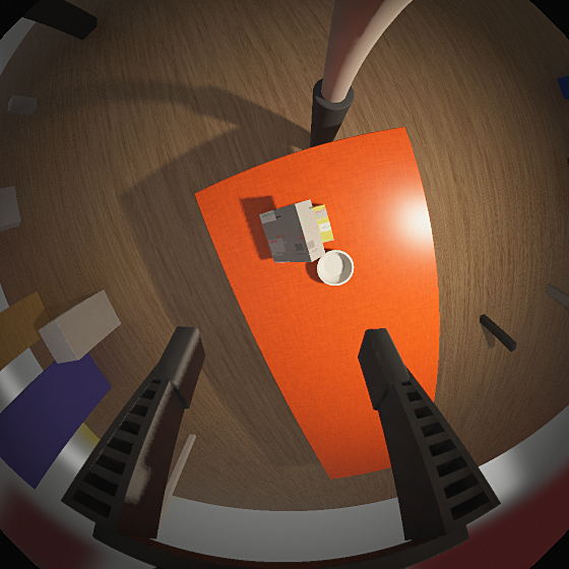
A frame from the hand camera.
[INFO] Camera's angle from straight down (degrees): 22 degrees
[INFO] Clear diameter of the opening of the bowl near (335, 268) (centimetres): 7.4cm
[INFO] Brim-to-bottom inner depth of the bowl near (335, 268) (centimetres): 2.2cm
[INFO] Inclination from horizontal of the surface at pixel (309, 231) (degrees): 48 degrees
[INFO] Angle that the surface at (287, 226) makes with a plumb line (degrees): 49 degrees
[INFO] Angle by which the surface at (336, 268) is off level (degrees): 1 degree
